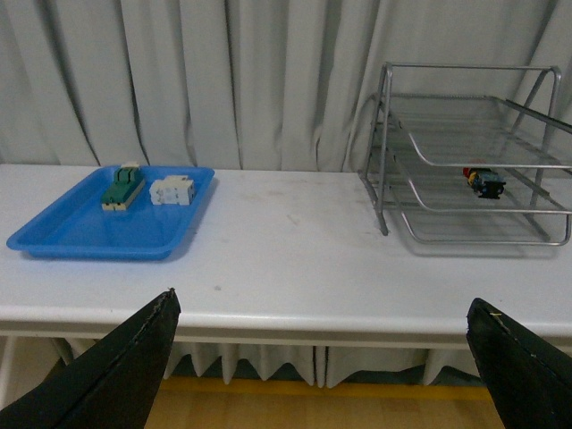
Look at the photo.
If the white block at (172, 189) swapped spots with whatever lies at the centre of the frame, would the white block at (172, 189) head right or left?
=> right
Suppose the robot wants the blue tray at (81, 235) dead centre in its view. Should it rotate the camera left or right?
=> left
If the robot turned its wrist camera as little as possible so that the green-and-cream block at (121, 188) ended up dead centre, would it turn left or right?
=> left
